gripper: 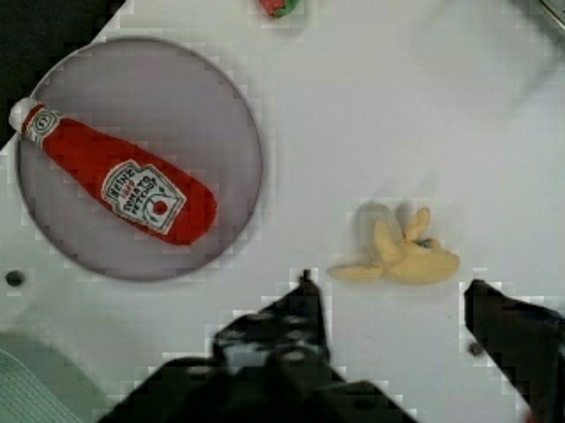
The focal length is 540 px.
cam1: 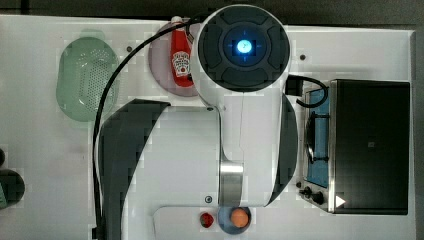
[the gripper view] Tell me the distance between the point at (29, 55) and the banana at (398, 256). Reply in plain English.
As the crow flies, the point at (29, 55) to the banana at (398, 256) is 103.6cm.
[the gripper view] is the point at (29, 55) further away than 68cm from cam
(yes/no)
yes
